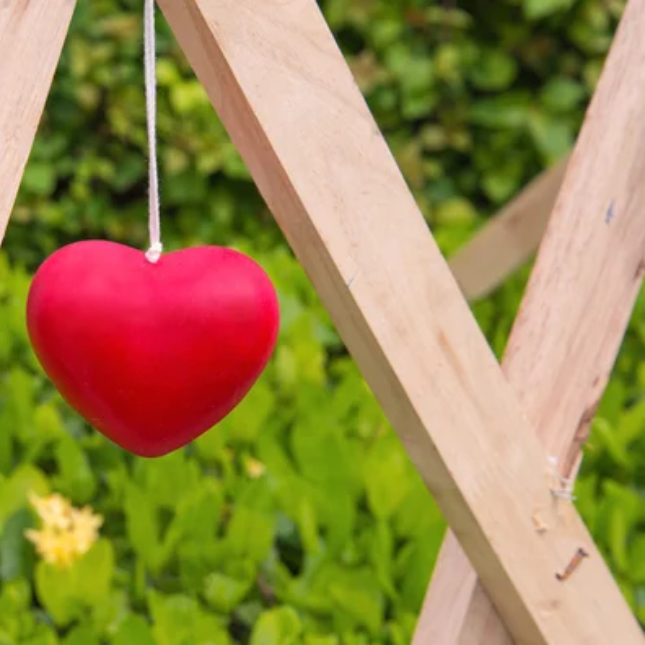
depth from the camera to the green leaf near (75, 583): 78 cm.
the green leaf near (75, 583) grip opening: 3 cm.
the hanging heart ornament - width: 8 cm.
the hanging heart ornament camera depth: 58 cm.
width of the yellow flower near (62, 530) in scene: 4 cm.
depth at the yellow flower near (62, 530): 81 cm.
